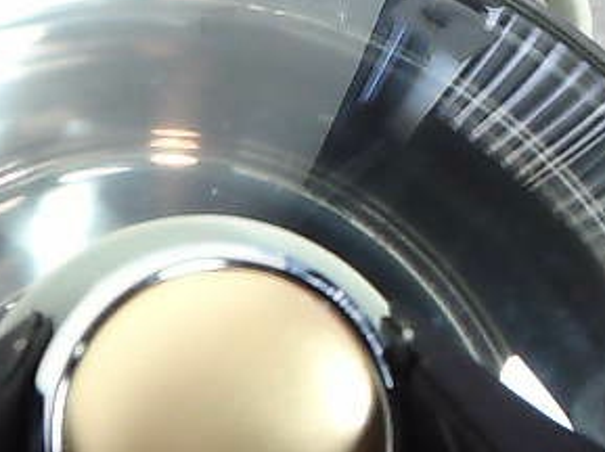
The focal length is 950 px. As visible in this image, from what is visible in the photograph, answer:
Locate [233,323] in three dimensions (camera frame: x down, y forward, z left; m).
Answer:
(0.011, 0.110, 0.008)

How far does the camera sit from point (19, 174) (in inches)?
8.73

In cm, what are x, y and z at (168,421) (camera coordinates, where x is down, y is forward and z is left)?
(2.2, 10.7, 1.5)

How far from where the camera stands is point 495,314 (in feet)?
0.789

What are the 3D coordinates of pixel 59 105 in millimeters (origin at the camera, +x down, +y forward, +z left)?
(-28, 216, 56)

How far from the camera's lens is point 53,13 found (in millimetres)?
203

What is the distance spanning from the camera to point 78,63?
21.1cm

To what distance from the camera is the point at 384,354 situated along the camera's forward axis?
11.5 cm

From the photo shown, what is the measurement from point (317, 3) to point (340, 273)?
0.109 meters

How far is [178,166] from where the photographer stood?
0.232 m

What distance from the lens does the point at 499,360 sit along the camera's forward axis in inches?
9.62

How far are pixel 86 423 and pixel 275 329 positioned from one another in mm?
24

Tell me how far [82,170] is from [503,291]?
10.5cm

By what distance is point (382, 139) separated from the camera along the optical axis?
0.747 feet

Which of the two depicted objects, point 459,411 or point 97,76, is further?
point 97,76

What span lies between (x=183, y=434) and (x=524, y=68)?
0.133m

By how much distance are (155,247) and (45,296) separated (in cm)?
2.2

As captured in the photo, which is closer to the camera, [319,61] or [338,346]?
[338,346]

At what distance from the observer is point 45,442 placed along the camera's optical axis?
0.108 m

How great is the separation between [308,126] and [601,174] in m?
0.066

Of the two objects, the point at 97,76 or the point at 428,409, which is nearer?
the point at 428,409
